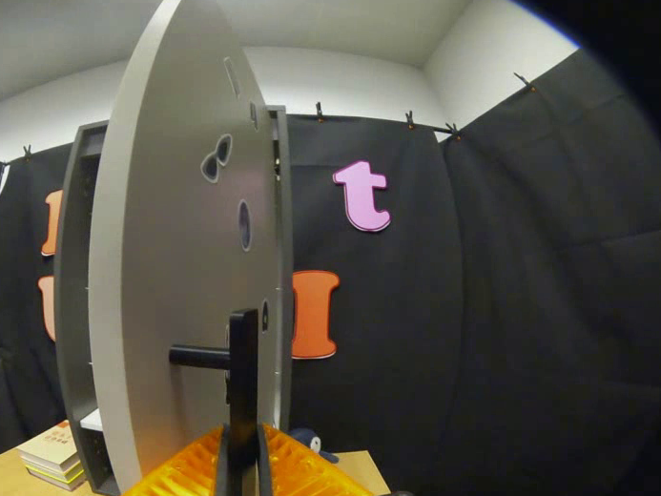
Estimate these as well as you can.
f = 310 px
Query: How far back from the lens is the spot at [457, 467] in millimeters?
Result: 806
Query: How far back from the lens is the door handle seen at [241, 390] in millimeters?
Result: 107
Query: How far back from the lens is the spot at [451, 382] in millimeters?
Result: 913
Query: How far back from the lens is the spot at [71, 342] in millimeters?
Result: 327
